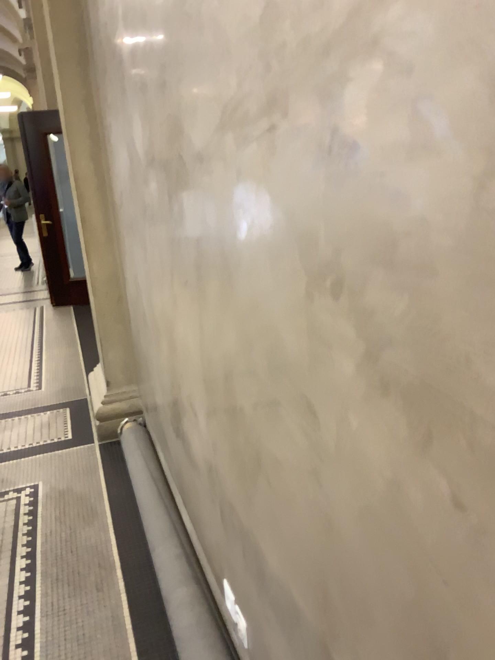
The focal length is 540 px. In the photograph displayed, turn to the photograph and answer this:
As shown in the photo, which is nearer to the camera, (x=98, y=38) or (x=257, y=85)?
(x=257, y=85)

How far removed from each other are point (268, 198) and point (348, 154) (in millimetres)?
254

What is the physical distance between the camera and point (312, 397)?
0.78 meters

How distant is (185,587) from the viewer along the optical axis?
1.85 m

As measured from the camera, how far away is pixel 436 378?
1.63 ft

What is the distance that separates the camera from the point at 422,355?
512mm

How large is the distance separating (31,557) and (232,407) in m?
1.55

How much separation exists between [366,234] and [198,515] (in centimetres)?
152

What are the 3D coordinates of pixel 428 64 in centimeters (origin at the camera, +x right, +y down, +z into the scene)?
(15, -21, 44)

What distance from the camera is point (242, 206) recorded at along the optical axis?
943 millimetres

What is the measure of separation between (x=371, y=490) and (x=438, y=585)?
131 millimetres

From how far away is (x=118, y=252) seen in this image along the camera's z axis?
9.06 ft

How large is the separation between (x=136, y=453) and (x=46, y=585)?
0.76 meters

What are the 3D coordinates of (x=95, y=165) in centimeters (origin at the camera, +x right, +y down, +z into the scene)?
(-88, -93, 310)

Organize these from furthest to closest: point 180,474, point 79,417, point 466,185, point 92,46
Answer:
point 79,417
point 92,46
point 180,474
point 466,185

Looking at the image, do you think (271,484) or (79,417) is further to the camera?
(79,417)

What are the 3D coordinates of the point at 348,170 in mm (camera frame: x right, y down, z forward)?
(108, -171, 586)

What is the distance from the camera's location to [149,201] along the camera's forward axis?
1793 millimetres

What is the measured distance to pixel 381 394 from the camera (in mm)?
594

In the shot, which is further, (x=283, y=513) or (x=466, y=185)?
(x=283, y=513)

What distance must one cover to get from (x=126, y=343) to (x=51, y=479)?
32.1 inches

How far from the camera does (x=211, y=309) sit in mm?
1264

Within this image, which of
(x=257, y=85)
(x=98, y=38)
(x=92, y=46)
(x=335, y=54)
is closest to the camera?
(x=335, y=54)
